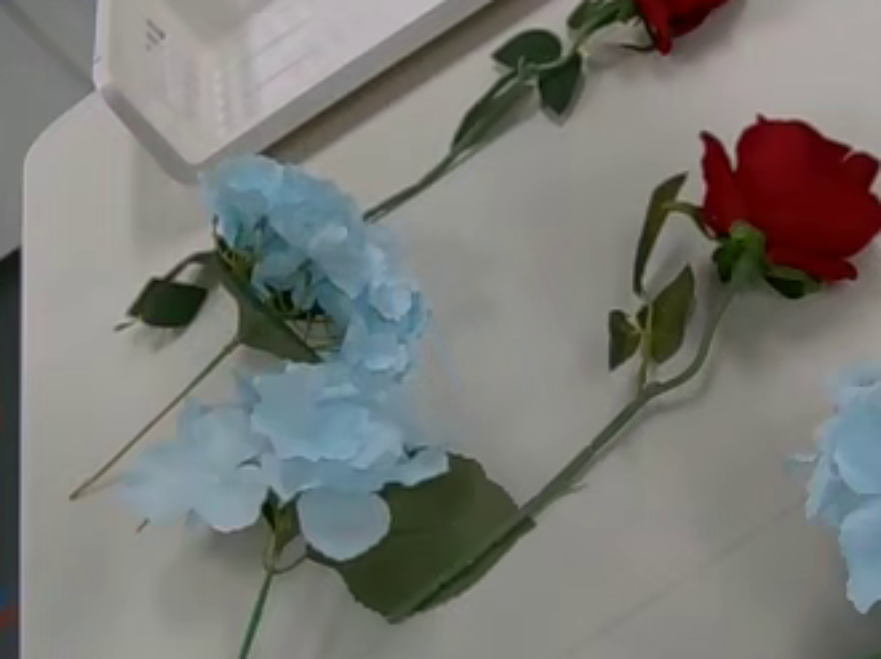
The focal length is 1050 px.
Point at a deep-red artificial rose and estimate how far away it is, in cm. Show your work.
Pixel: (807, 198)
Edges: (705, 150), (873, 238)
Apparent size = √((873 − 705)² + (238 − 150)²) = 190 px
Actual size ≈ 8.9 cm
Distance from the camera = focal length × actual size ÷ apparent size = 1050 × 8.9 ÷ 190 = 49.2 cm
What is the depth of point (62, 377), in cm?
79.1
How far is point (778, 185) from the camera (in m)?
0.468
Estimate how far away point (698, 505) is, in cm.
46.9
